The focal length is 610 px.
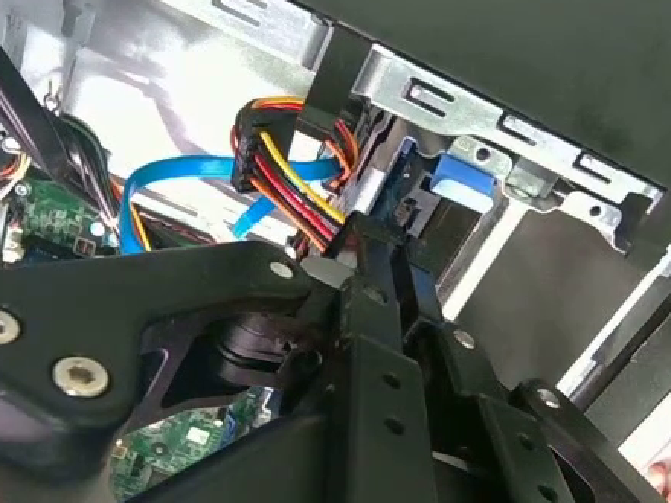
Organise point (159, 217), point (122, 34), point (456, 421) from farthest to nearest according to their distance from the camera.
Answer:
1. point (159, 217)
2. point (122, 34)
3. point (456, 421)

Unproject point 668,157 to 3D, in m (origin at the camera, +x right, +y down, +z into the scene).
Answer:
(0.079, -0.022, 0.143)

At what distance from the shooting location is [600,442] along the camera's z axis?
0.112m

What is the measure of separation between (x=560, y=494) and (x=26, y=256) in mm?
310

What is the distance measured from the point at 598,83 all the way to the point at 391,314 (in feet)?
0.235

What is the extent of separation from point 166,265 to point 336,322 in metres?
0.033

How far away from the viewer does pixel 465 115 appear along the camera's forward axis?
5.73 inches

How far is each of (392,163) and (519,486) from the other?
0.110 metres

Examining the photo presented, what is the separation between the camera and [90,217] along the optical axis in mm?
328

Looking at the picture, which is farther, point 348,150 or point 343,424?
point 348,150

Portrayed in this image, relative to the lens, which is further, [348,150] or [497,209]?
[348,150]

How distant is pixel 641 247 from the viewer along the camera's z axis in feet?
0.519

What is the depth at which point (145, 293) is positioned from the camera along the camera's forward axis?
0.090 metres

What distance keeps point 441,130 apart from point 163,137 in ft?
0.707

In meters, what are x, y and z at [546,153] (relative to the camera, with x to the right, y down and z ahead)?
(0.052, -0.024, 0.149)

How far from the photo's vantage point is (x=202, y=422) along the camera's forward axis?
390mm

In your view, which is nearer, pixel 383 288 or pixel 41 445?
pixel 41 445

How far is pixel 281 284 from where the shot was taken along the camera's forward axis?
0.112 meters

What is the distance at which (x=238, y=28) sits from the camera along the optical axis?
0.139m

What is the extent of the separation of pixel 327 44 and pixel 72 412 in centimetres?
10.2

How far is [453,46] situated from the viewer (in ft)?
0.441

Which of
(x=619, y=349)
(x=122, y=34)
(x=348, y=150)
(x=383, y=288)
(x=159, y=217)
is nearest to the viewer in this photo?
(x=383, y=288)

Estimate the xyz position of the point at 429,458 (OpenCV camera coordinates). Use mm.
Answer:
(13, 28, 80)
